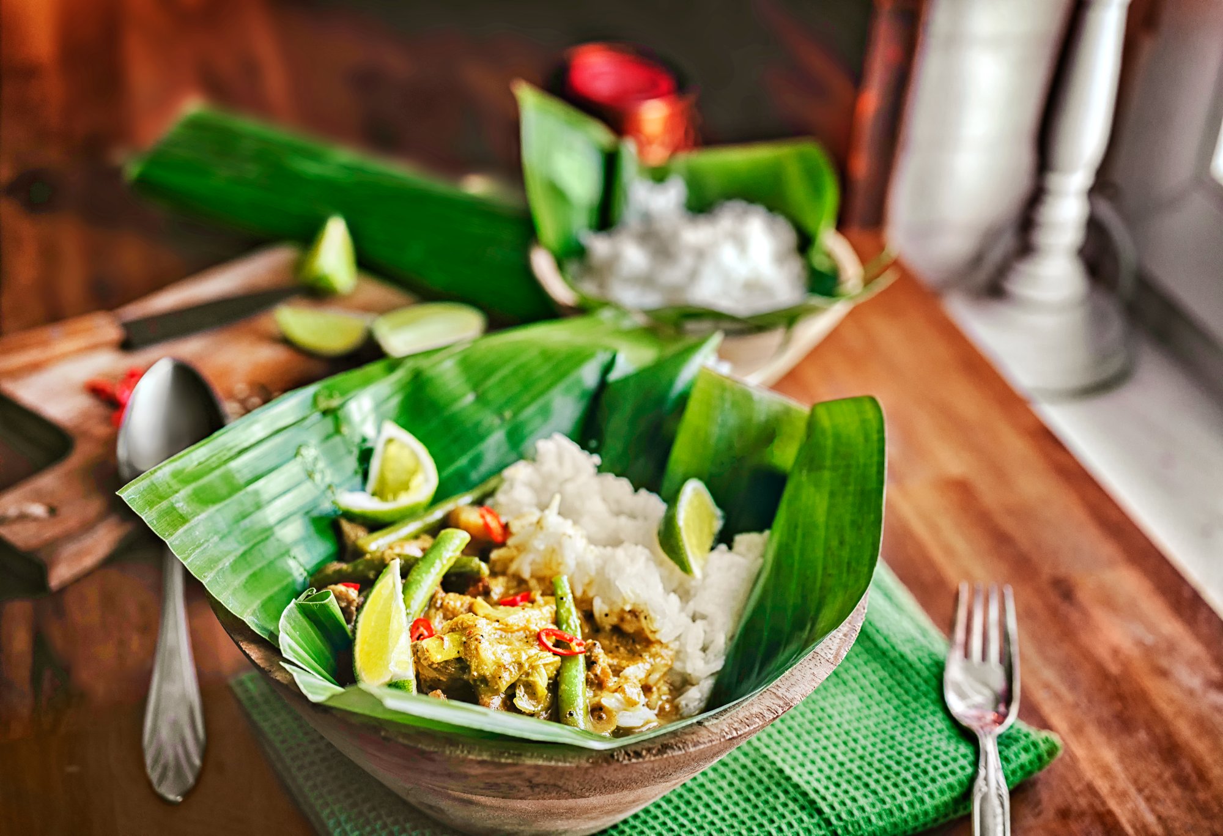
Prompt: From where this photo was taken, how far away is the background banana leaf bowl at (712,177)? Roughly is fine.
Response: Around 32 in.

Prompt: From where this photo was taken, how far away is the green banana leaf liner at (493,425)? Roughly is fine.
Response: Around 25 in.

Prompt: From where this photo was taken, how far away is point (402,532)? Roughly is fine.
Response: Around 23 in.

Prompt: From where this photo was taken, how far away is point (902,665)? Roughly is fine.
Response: Around 24 in.

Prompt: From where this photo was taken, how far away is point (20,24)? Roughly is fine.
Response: Around 41 in.

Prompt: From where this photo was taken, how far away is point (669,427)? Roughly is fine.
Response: Around 25 in.

